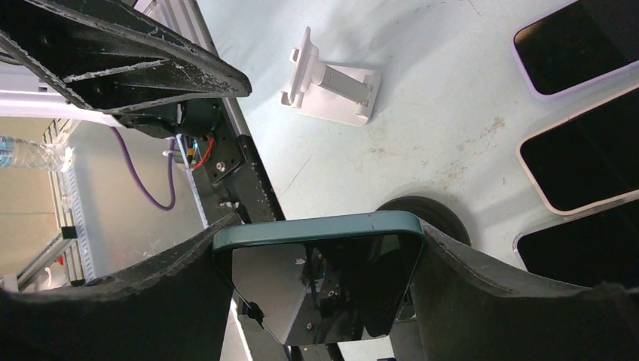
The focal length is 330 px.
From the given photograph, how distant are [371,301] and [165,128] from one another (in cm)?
36.8

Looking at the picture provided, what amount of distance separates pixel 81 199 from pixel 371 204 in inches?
26.93

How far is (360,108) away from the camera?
0.36 m

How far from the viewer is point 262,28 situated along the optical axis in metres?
0.47

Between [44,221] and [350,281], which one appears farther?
[44,221]

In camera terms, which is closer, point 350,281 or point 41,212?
point 350,281

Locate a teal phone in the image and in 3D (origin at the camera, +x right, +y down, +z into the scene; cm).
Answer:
(316, 282), at (-0.2, 3.8, 12.2)

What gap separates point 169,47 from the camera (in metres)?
0.14

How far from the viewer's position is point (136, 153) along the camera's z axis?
2.011 ft

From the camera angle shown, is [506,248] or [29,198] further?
[29,198]

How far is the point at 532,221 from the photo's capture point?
290 millimetres

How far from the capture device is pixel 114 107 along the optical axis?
0.16 meters

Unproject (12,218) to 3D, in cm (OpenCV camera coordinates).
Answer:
(-133.5, 16.2, 138.3)

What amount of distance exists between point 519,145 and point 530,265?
0.11 meters

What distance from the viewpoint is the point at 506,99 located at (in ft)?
1.01

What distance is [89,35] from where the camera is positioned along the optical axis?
0.449ft

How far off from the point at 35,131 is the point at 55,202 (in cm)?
22.4

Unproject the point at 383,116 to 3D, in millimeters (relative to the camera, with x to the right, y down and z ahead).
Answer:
(70, -74, 369)
